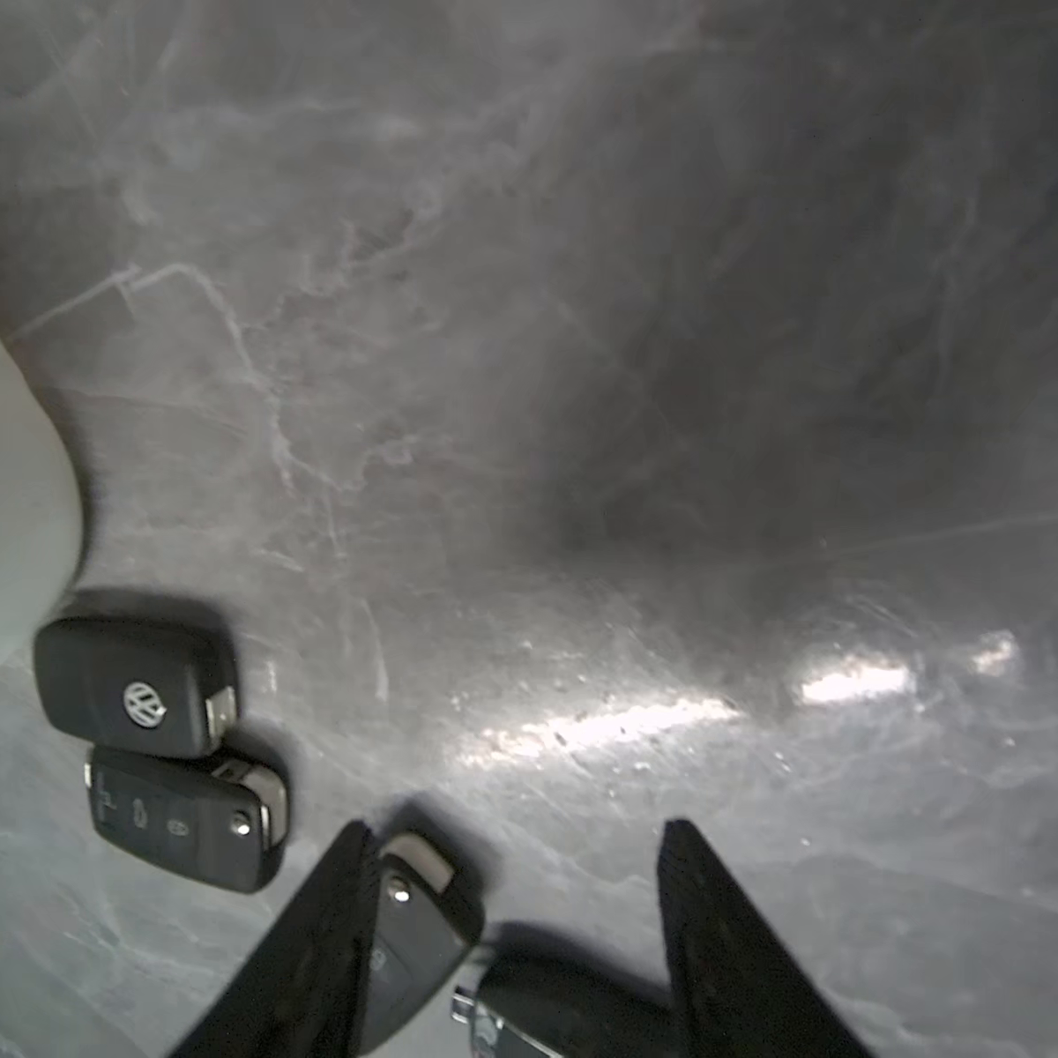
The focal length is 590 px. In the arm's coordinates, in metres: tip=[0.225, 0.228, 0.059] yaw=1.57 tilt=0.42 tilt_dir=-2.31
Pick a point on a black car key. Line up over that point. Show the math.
Black car key: pixel (425, 935)
Spot straight below the gripper: (563, 701)
Offset right in the image ≈ -0.031 m
Offset up in the image ≈ -0.057 m
Image right, in the arm's axes = (cos(yaw), sin(yaw)) = (cos(1.57), sin(1.57)) = (0.001, 1.000)
Image up, in the arm's axes = (-sin(yaw), cos(yaw)) = (-1.000, 0.001)
Move = offset right × image right + offset up × image up = -0.031 × (0.001, 1.000) + (-0.057) × (-1.000, 0.001) = (0.057, -0.031) m
Target = tip + move = (0.225, 0.228) + (0.057, -0.031) = (0.282, 0.197) m
Length of the move = √(0.057² + (-0.031)²) = 0.065 m
Already lined up (within 0.02 m)? 0.065 ≥ 0.02, so no
